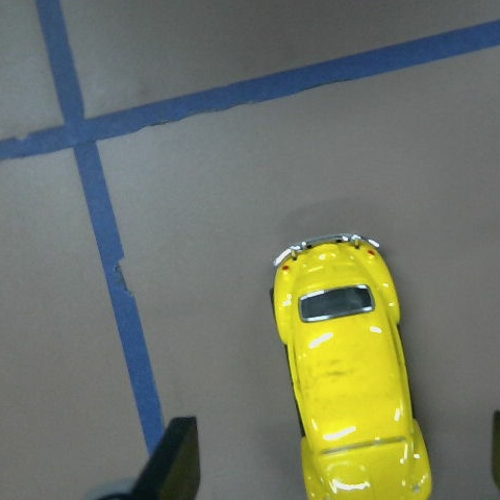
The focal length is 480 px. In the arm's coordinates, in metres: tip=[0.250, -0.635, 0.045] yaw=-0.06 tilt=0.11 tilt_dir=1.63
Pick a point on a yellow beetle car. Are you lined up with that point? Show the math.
Yellow beetle car: at (335, 301)
Where the gripper would land: (342, 421)
Gap right in the picture ≈ -0.001 m
Gap up in the picture ≈ 0.041 m
Picture right, in the arm's axes = (cos(yaw), sin(yaw)) = (cos(-0.06), sin(-0.06)) = (0.998, -0.060)
Picture up, in the arm's axes = (-sin(yaw), cos(yaw)) = (0.060, 0.998)
Move = gap right × picture right + gap up × picture up = -0.001 × (0.998, -0.060) + 0.041 × (0.060, 0.998) = (0.001, 0.041) m
Goal = tip + move = (0.250, -0.635) + (0.001, 0.041) = (0.251, -0.594) m
Distance to move = √(0.001² + 0.041²) = 0.041 m
Lined up (within 0.02 m)? 0.041 ≥ 0.02, so no
